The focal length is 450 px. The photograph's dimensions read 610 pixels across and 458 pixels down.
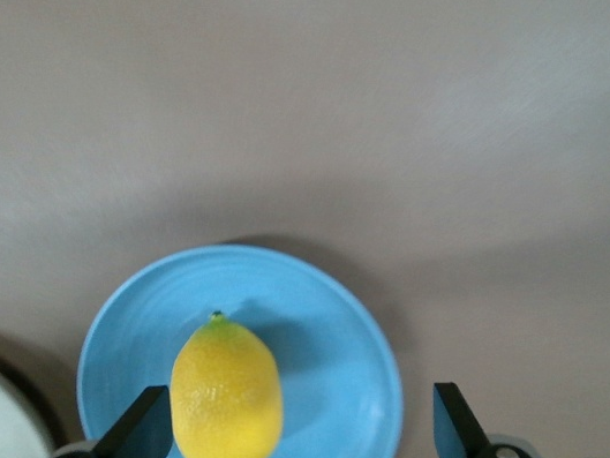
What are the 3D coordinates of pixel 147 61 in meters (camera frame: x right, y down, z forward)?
(-0.096, -0.102, 0.276)

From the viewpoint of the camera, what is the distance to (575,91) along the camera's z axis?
245 millimetres

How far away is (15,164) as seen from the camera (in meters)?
0.297

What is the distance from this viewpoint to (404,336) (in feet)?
0.916

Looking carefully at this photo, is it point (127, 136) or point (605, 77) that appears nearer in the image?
point (605, 77)

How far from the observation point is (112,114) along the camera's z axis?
28.4 centimetres

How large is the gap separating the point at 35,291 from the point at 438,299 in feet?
0.873

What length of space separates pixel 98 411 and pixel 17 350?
79 millimetres

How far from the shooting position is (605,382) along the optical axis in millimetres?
265

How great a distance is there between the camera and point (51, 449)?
320 mm

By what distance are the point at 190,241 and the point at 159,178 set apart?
0.044m

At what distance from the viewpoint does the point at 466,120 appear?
10.05 inches

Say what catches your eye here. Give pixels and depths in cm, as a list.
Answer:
- blue plate (330, 343): 27.7 cm
- lemon (227, 397): 22.7 cm

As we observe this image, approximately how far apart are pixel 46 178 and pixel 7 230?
4.6 centimetres

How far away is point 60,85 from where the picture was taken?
0.936ft

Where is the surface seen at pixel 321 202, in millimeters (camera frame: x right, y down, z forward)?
(10, -16, 274)

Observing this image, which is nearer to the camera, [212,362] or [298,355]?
[212,362]

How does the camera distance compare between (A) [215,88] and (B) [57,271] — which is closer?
(A) [215,88]
